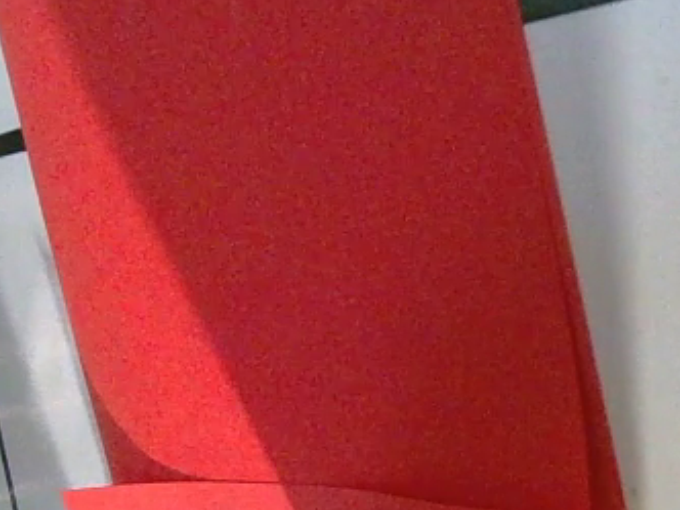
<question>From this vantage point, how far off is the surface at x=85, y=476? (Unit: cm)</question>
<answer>15.1</answer>
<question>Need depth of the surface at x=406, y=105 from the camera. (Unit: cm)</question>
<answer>7.4</answer>
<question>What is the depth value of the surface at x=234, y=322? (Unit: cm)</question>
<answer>9.9</answer>
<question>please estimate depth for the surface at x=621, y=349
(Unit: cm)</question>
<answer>6.3</answer>
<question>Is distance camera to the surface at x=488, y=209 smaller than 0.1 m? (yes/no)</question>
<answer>Yes</answer>
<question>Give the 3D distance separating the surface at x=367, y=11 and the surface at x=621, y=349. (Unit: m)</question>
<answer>0.037</answer>
